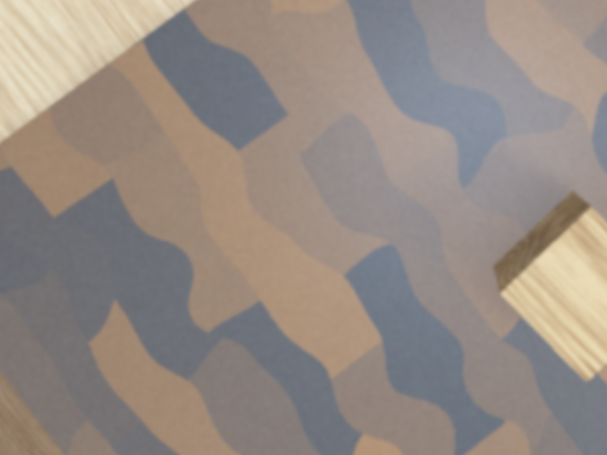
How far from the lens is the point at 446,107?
341 mm

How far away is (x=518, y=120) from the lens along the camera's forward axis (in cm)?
33.7

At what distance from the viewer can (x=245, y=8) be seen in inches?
13.69

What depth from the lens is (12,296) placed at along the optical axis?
38.4 centimetres

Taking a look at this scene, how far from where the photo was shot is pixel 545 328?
305 millimetres

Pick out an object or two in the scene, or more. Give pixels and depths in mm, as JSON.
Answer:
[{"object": "cube", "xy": [581, 285], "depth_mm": 300}]

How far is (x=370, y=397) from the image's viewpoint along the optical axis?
14.45 inches

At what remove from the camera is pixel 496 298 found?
0.35 meters

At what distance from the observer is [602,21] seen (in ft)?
1.07
